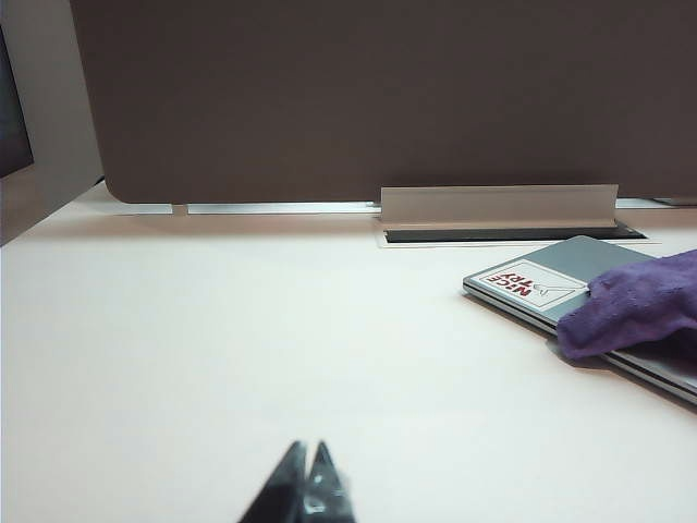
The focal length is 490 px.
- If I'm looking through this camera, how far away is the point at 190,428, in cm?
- about 35.4 cm
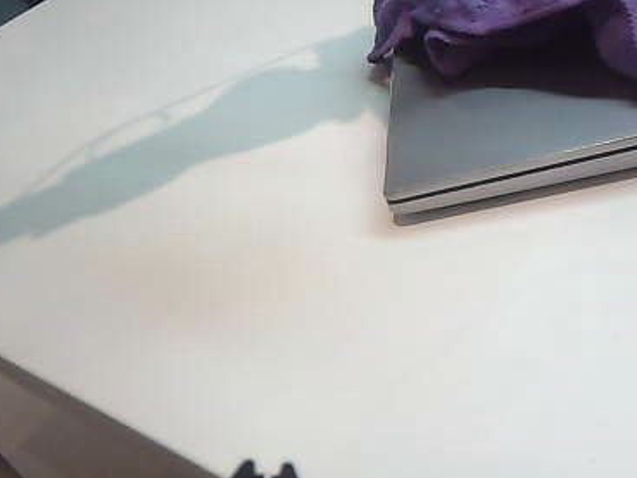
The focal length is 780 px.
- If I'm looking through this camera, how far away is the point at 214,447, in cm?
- about 29.5 cm
